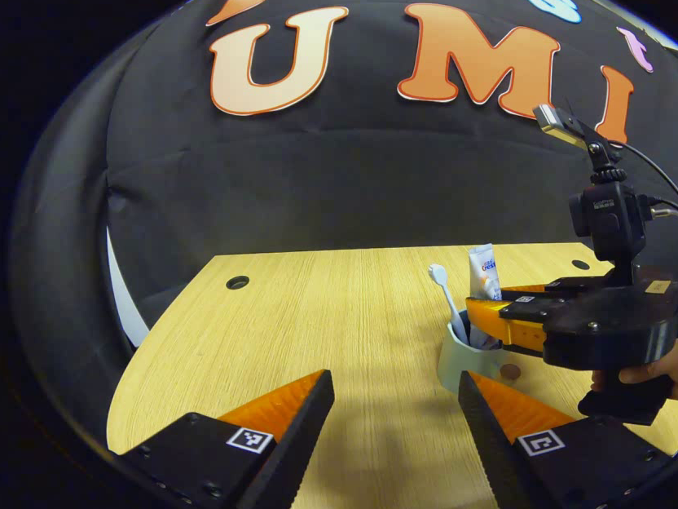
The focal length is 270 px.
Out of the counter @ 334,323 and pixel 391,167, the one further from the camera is pixel 391,167.
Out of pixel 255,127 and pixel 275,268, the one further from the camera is pixel 275,268.
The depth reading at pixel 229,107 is 0.42 metres.
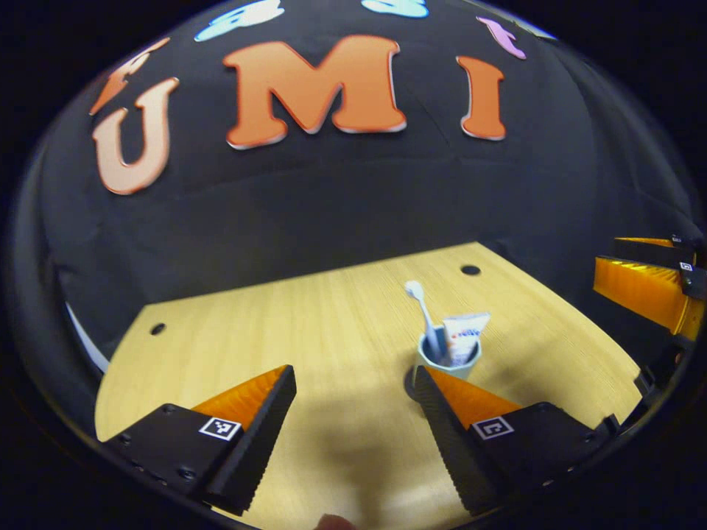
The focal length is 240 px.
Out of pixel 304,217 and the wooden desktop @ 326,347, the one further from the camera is pixel 304,217.
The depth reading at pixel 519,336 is 0.34 metres.
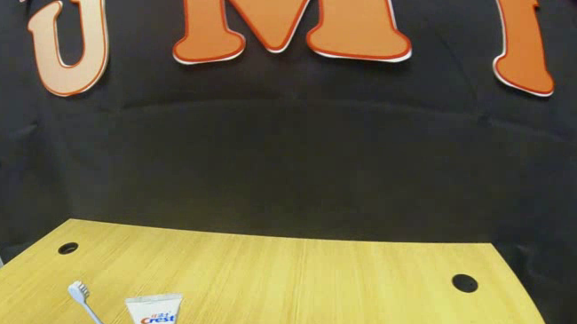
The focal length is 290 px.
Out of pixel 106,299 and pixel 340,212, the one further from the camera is pixel 340,212.
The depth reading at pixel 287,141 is 0.48 metres.
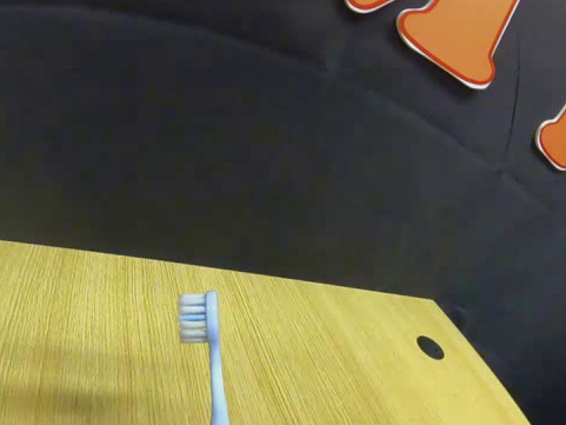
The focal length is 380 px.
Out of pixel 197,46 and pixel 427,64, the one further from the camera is pixel 427,64.
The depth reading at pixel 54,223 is 0.37 metres.
